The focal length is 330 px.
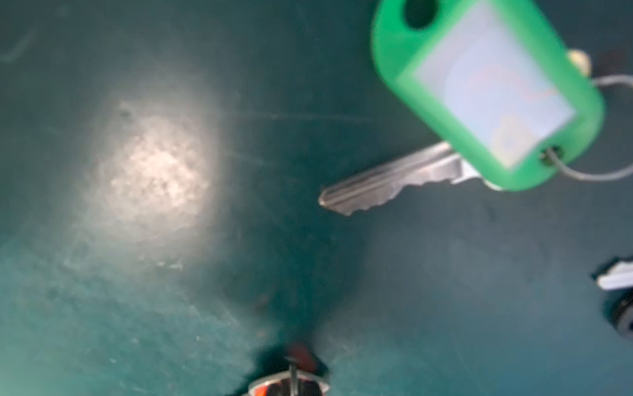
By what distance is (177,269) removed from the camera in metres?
0.081

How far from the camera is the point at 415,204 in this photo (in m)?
0.078

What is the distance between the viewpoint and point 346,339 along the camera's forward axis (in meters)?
0.097

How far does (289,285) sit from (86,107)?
60 millimetres

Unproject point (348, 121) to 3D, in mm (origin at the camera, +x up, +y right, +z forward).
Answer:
(14, 6, 68)

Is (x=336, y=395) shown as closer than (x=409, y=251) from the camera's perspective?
No

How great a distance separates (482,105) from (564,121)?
0.016 meters

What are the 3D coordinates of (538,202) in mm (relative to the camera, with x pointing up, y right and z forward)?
(-2, 49, 81)

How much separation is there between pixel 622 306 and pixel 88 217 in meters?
0.140

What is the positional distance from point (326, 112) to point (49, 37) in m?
0.052

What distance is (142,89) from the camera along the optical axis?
0.202 ft

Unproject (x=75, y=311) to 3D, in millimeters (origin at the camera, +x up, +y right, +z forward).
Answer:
(-30, -69, 85)

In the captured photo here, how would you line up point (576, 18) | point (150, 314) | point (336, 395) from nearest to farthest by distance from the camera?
1. point (576, 18)
2. point (150, 314)
3. point (336, 395)

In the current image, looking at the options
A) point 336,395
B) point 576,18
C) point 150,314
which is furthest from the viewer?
point 336,395

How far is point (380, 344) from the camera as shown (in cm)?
9.9

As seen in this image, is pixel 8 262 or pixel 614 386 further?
pixel 614 386

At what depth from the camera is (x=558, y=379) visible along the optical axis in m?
0.112

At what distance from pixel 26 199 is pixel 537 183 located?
0.112 m

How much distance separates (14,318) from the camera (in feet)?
0.276

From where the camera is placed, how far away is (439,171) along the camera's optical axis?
7.5 cm

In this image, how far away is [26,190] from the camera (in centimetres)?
6.8

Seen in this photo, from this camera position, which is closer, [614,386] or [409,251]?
[409,251]

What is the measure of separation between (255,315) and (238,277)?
0.045 feet
